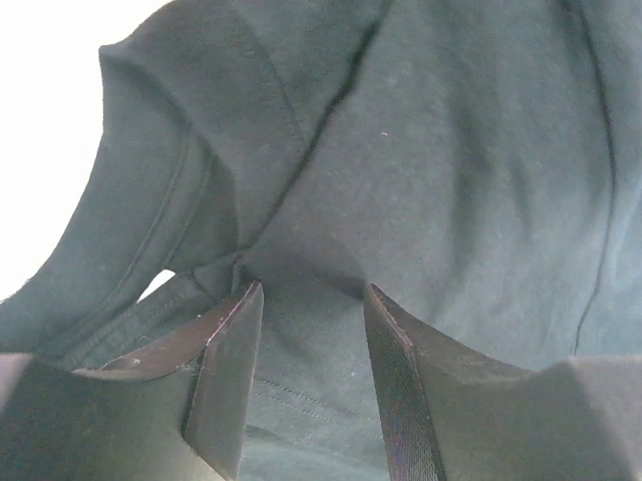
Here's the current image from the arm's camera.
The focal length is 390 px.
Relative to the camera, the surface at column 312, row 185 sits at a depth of 5.2 inches.
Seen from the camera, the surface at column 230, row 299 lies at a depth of 4.8 inches.
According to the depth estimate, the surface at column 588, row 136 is 6.2 inches from the camera.
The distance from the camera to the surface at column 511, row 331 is 7.3 inches.
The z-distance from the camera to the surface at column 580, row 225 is 6.8 inches.
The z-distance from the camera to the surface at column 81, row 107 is 4.4 inches.
